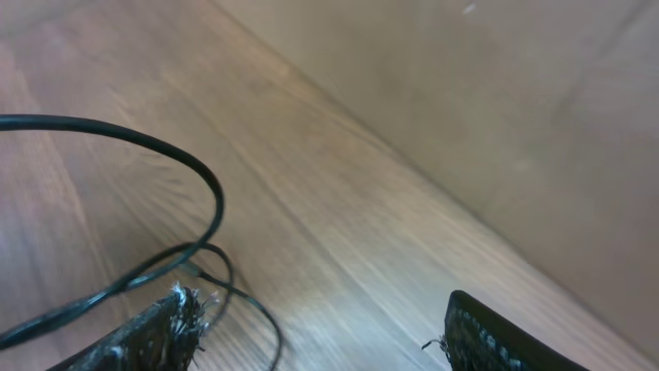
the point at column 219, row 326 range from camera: 0.362 metres
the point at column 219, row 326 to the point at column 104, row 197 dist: 0.255 metres
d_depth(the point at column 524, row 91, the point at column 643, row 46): 0.073 metres
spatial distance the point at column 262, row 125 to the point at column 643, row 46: 0.424 metres
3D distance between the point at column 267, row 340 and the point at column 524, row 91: 0.337 metres
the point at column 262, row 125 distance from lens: 0.510 metres
